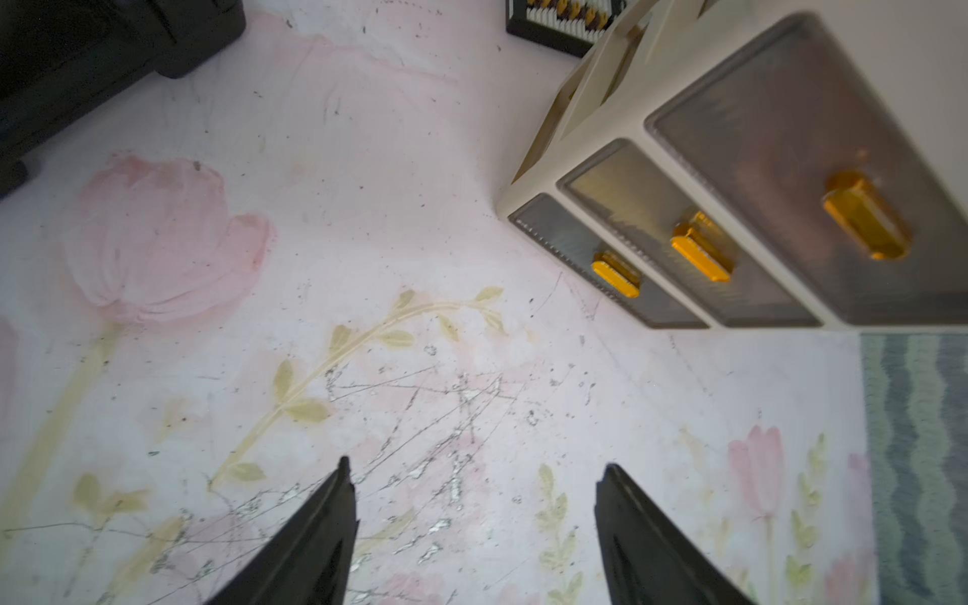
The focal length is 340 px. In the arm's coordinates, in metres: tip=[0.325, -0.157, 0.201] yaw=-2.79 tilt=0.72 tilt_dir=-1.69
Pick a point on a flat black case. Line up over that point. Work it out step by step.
Flat black case: pixel (79, 53)
Where the gripper would land: (388, 401)
Offset right in the picture ≈ -0.180 m
Offset up in the picture ≈ 0.189 m
Picture right, in the arm's axes = (cos(yaw), sin(yaw)) = (cos(-2.79), sin(-2.79)) = (-0.939, -0.344)
Picture up, in the arm's axes = (-sin(yaw), cos(yaw)) = (0.344, -0.939)
Move = offset right × picture right + offset up × picture up = -0.180 × (-0.939, -0.344) + 0.189 × (0.344, -0.939) = (0.234, -0.116) m
New position = tip + move = (0.325, -0.157) + (0.234, -0.116) = (0.559, -0.273) m
Length of the move = √(0.234² + (-0.116)²) = 0.261 m
Lined up before the move (within 0.02 m)? 0.261 ≥ 0.02, so no
